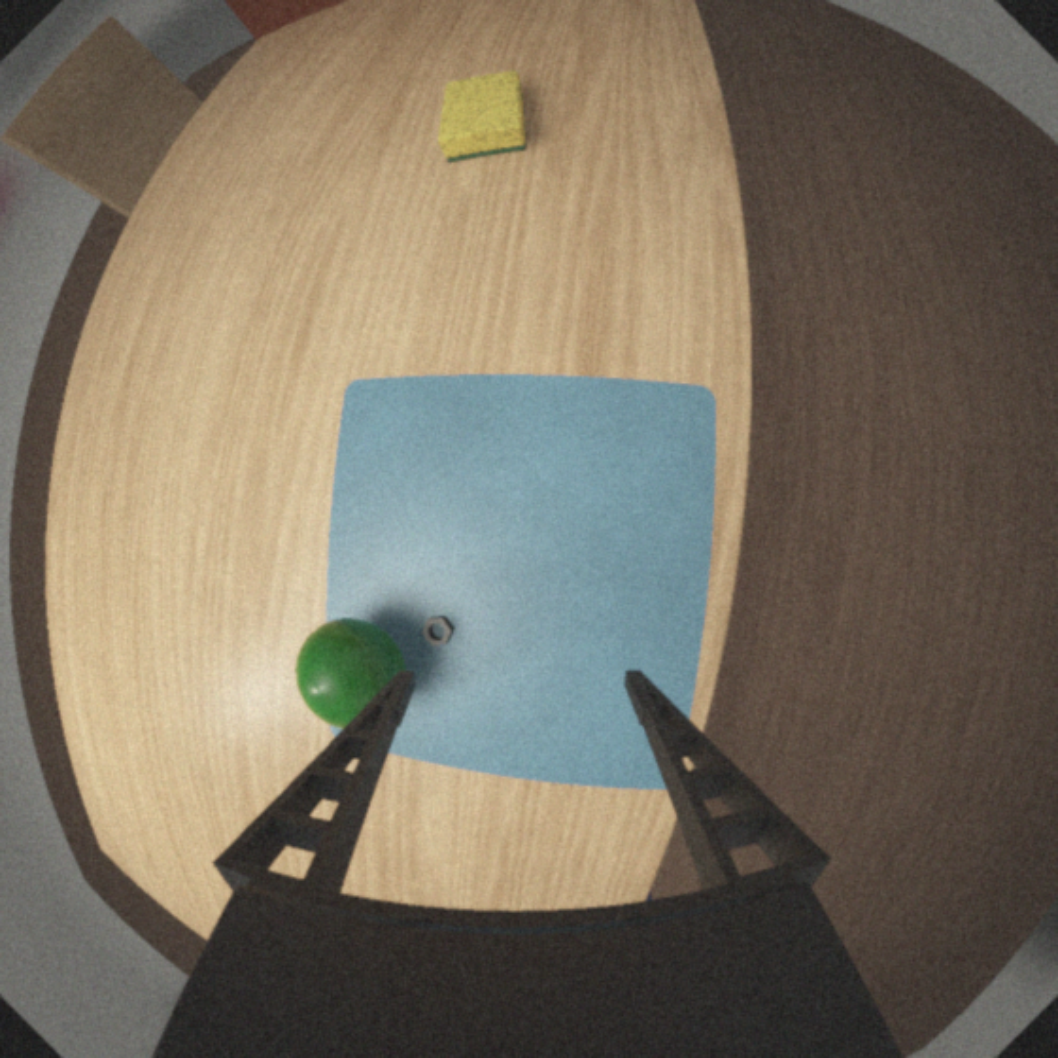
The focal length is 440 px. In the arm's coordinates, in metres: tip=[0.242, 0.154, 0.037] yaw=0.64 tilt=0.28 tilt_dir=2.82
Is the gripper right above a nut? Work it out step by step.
Nut: pixel (446, 628)
Where the gripper would land: (547, 626)
Gap right in the picture: about -0.058 m
Gap up in the picture: about -0.001 m
Picture right, in the arm's axes = (cos(yaw), sin(yaw)) = (cos(0.64), sin(0.64)) = (0.802, 0.597)
Picture up, in the arm's axes = (-sin(yaw), cos(yaw)) = (-0.597, 0.802)
Move = gap right * picture right + gap up * picture up = -0.058 * (0.802, 0.597) + (-0.001) * (-0.597, 0.802) = (-0.046, -0.035) m
Goal = tip + move = (0.242, 0.154) + (-0.046, -0.035) = (0.196, 0.119) m
Length of the move = sqrt((-0.046)^2 + (-0.035)^2) = 0.058 m
Lined up (within 0.02 m)? 0.058 >= 0.02, so no
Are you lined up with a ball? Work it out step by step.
Ball: pixel (344, 667)
Where the gripper would land: (547, 626)
Gap right in the picture: about -0.097 m
Gap up in the picture: about -0.015 m
Picture right, in the arm's axes = (cos(yaw), sin(yaw)) = (cos(0.64), sin(0.64)) = (0.802, 0.597)
Picture up, in the arm's axes = (-sin(yaw), cos(yaw)) = (-0.597, 0.802)
Move = gap right * picture right + gap up * picture up = -0.097 * (0.802, 0.597) + (-0.015) * (-0.597, 0.802) = (-0.069, -0.070) m
Goal = tip + move = (0.242, 0.154) + (-0.069, -0.070) = (0.173, 0.084) m
Length of the move = sqrt((-0.069)^2 + (-0.070)^2) = 0.098 m
Lined up (within 0.02 m)? 0.098 >= 0.02, so no
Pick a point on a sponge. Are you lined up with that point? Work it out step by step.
Sponge: pixel (482, 118)
Where the gripper would land: (547, 626)
Gap right in the picture: about -0.044 m
Gap up in the picture: about 0.378 m
Picture right, in the arm's axes = (cos(yaw), sin(yaw)) = (cos(0.64), sin(0.64)) = (0.802, 0.597)
Picture up, in the arm's axes = (-sin(yaw), cos(yaw)) = (-0.597, 0.802)
Move = gap right * picture right + gap up * picture up = -0.044 * (0.802, 0.597) + 0.378 * (-0.597, 0.802) = (-0.261, 0.277) m
Goal = tip + move = (0.242, 0.154) + (-0.261, 0.277) = (-0.019, 0.431) m
Length of the move = sqrt((-0.261)^2 + 0.277^2) = 0.381 m
Lined up (within 0.02 m)? 0.381 >= 0.02, so no
